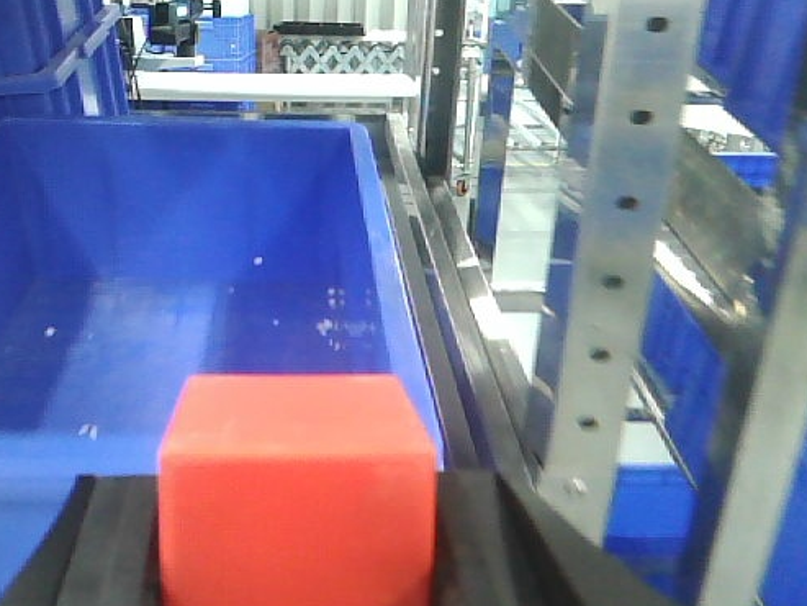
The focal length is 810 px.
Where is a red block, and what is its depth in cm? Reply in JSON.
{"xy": [297, 534], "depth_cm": 9.5}
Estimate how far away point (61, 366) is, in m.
0.690
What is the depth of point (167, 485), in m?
0.094
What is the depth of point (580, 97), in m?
0.456
